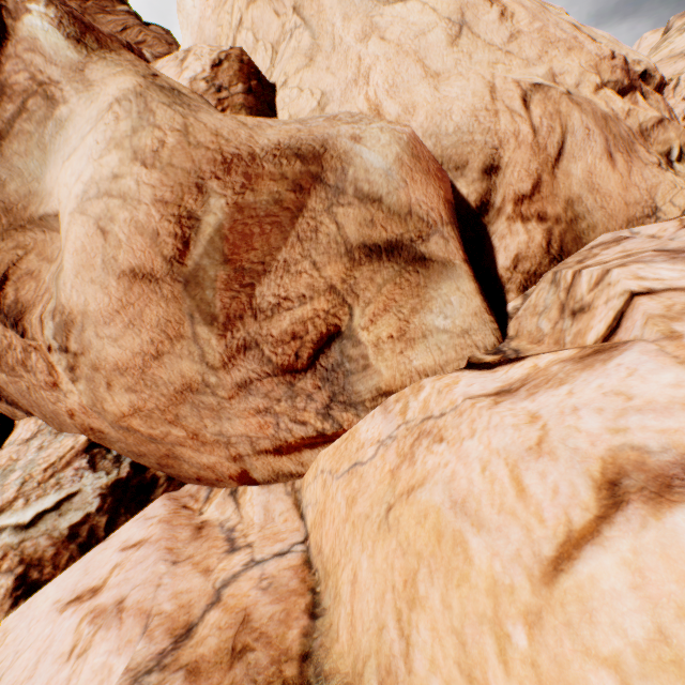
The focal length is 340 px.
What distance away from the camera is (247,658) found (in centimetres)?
338

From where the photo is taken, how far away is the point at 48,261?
20.8ft

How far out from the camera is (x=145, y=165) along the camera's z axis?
16.6 ft

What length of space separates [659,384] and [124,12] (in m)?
43.1

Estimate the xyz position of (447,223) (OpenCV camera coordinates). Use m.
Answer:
(1.97, -2.23, 6.39)

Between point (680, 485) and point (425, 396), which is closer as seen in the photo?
point (680, 485)

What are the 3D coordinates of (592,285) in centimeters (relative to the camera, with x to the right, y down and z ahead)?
(319, -73, 437)

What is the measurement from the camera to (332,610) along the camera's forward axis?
3.75 metres

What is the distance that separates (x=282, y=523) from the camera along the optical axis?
5949 mm

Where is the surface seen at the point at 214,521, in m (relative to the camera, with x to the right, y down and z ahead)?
(-2.38, 3.33, 6.36)

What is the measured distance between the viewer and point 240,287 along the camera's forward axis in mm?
5496

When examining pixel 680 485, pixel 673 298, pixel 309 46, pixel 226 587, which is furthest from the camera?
pixel 309 46

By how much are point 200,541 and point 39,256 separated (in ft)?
19.5

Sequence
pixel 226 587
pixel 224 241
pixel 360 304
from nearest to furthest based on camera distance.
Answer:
pixel 226 587 < pixel 224 241 < pixel 360 304

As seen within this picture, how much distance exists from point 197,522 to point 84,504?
89.8 inches

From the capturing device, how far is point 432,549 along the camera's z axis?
9.49 feet

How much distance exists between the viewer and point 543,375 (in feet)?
11.8

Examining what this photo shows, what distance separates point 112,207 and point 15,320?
126 inches

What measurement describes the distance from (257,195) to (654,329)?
17.9 feet

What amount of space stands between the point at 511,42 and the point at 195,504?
524 inches

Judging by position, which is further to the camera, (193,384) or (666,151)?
(666,151)

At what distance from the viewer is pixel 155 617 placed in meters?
4.38

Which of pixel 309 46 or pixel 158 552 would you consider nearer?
pixel 158 552
